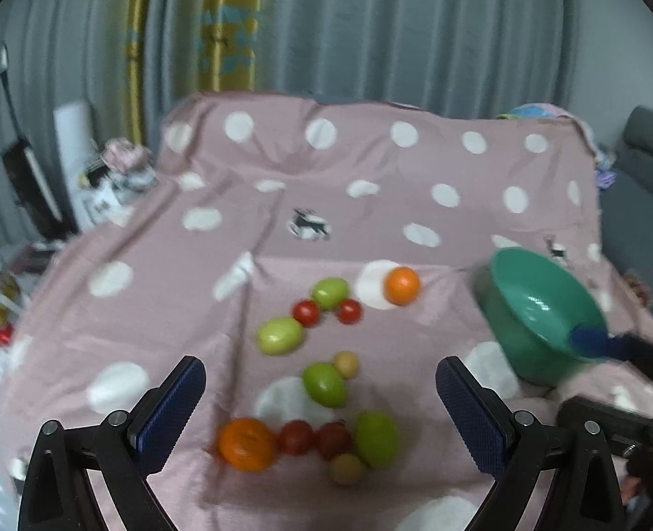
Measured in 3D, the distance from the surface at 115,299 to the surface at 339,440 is 31.4 centimetres.
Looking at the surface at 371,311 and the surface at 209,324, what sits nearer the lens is the surface at 209,324.
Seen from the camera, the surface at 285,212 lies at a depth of 49.8 centimetres.
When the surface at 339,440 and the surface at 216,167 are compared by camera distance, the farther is the surface at 216,167.
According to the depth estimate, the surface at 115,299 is 28.6 centimetres from the camera.
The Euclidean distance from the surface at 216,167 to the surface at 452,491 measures 68.7 centimetres.
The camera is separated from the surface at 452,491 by 13.8 centimetres.
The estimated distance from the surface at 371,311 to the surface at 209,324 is 18.9 centimetres.
